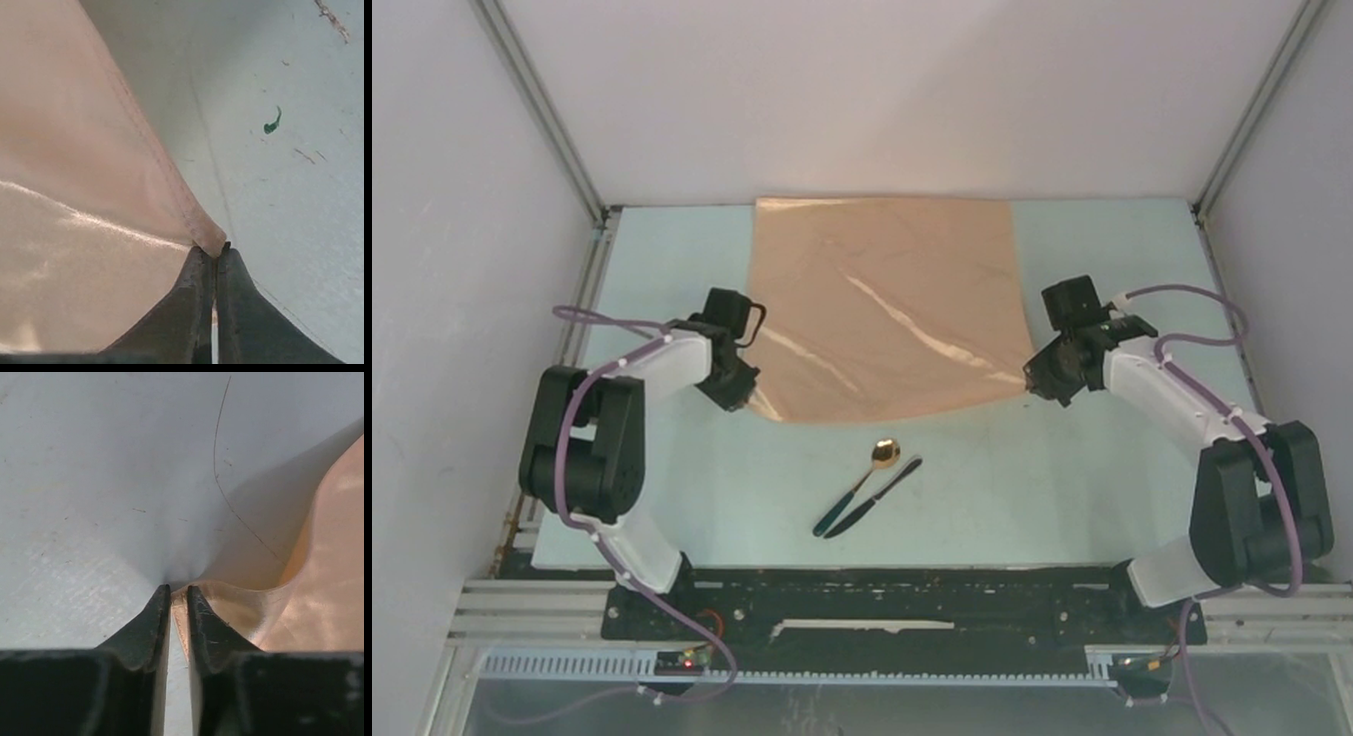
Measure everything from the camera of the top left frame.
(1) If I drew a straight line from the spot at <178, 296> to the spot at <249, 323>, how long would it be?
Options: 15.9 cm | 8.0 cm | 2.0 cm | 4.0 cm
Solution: 2.0 cm
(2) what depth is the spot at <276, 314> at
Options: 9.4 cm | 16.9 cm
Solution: 9.4 cm
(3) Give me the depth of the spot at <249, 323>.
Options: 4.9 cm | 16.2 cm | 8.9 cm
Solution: 8.9 cm
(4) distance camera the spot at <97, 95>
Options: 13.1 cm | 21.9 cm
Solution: 21.9 cm
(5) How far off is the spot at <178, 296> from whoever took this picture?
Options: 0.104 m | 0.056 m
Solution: 0.104 m
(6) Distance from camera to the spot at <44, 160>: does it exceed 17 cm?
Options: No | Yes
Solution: Yes
